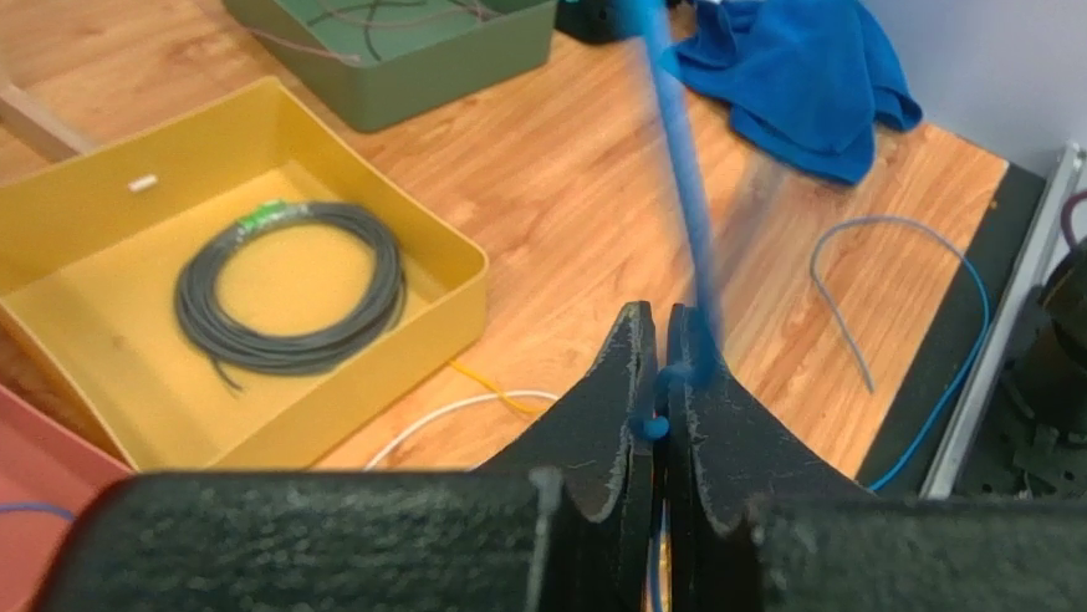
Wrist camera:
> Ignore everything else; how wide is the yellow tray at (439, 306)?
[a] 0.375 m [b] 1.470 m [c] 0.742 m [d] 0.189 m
d
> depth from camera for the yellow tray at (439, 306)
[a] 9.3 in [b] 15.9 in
b
